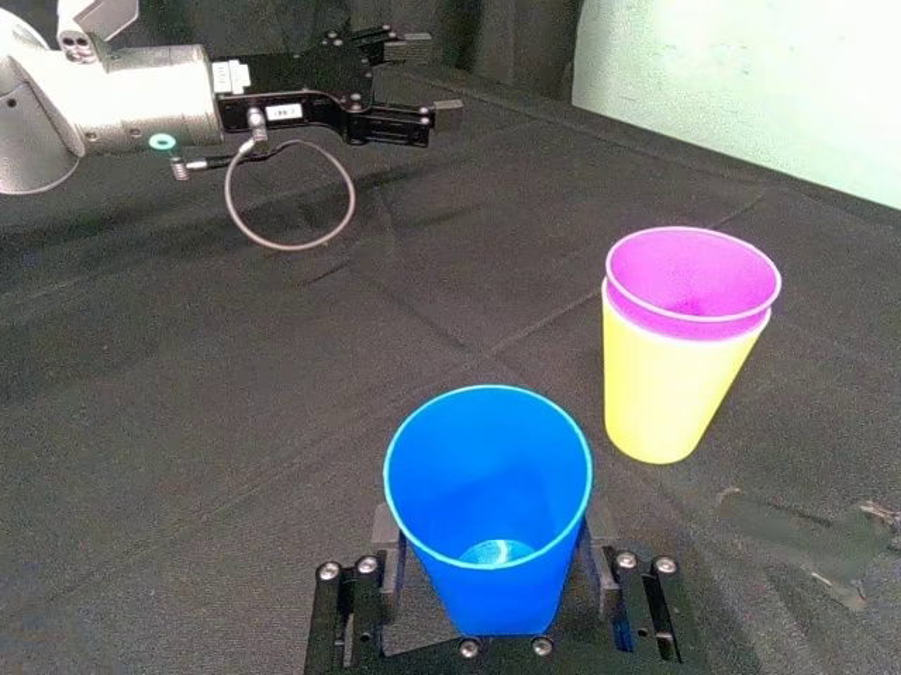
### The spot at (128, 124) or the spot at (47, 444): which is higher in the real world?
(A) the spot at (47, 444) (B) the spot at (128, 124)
B

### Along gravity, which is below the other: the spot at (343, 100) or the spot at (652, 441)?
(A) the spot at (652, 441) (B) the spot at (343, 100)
A

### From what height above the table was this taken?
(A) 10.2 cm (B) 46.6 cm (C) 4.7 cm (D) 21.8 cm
D

